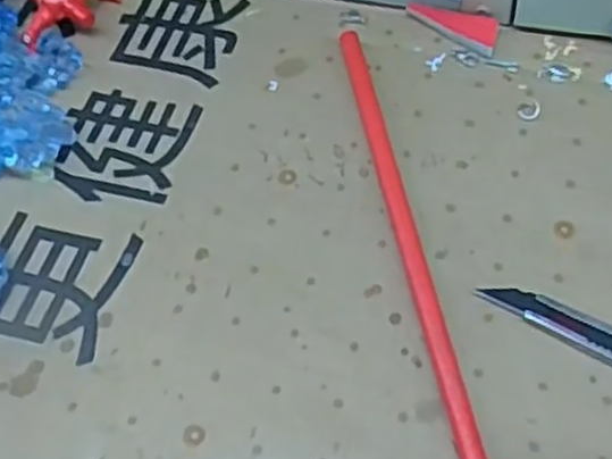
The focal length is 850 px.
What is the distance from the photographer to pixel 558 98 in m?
0.322

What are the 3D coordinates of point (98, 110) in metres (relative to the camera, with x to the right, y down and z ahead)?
(-0.080, -0.046, 0.334)

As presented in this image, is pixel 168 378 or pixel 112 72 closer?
pixel 168 378

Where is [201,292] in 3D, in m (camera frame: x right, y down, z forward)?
(-0.035, 0.021, 0.286)

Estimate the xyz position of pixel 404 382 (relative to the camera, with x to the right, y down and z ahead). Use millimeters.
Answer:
(31, 48, 263)

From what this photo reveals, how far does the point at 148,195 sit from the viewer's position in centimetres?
31.0

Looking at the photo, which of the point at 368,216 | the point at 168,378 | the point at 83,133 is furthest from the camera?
the point at 83,133

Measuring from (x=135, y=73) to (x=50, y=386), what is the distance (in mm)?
134

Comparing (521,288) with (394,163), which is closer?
(521,288)

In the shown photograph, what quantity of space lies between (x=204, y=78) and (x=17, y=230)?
0.092m

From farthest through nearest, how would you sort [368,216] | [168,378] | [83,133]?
[83,133], [368,216], [168,378]

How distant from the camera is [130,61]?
349 millimetres

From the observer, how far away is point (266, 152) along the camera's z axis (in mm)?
317

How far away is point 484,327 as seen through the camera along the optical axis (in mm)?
271

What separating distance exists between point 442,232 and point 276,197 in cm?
6.1

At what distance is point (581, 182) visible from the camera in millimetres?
301

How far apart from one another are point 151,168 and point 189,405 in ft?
0.310

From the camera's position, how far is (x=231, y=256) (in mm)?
294

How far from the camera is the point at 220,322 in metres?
0.280

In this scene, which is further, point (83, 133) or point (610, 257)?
point (83, 133)

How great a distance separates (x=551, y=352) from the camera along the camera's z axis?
0.869ft

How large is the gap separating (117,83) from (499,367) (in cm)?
18.6

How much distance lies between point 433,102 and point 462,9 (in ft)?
0.153
